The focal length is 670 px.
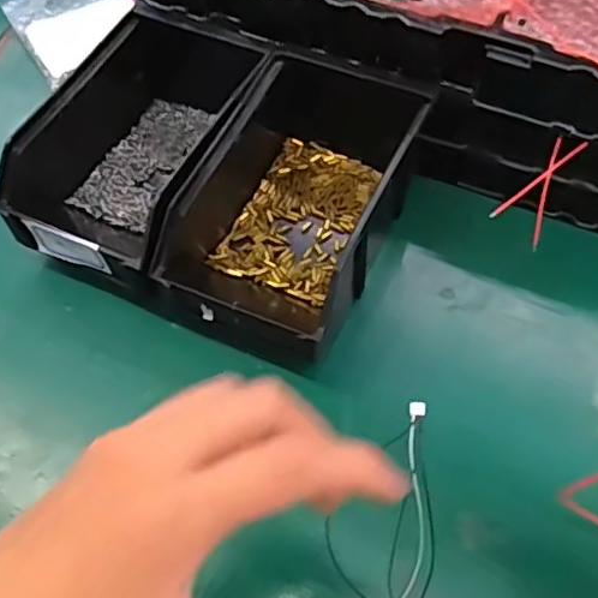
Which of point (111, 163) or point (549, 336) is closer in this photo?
point (549, 336)

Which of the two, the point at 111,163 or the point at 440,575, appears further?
the point at 111,163

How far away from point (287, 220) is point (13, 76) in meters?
0.250

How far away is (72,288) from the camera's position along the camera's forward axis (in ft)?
1.402

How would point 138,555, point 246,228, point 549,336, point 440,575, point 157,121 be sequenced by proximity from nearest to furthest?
1. point 138,555
2. point 440,575
3. point 549,336
4. point 246,228
5. point 157,121

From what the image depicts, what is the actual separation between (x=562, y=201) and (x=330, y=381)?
0.653ft

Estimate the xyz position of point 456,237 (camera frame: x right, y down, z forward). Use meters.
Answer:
(0.104, -0.041, 0.445)

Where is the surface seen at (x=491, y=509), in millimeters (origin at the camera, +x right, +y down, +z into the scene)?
(100, 110, 346)

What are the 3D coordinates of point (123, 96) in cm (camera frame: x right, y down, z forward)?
(-11.9, -13.6, 46.2)

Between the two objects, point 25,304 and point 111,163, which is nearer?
point 25,304

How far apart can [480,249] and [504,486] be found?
0.162m

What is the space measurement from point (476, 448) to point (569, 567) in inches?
2.83

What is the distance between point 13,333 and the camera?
41.1 centimetres

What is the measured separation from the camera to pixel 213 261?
0.416m

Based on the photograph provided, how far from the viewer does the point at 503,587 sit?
332 millimetres

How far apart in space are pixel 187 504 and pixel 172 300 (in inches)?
7.96

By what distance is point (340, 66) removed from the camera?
432 mm

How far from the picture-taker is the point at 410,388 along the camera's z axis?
37.2cm

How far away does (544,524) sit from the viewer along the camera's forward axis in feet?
1.108

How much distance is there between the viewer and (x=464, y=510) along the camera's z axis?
0.347 m

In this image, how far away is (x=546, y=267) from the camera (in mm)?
435

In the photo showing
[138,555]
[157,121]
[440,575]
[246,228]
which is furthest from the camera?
[157,121]
